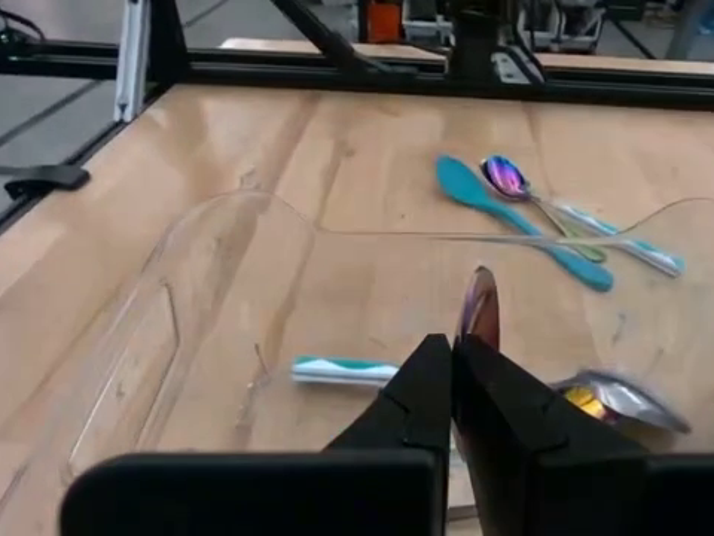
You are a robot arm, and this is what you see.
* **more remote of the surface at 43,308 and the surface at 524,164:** surface at 524,164
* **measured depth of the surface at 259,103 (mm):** 559
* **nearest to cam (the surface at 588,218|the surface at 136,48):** surface at 588,218
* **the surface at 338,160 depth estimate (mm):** 456
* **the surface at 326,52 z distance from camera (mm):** 564
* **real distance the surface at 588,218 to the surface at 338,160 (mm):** 228
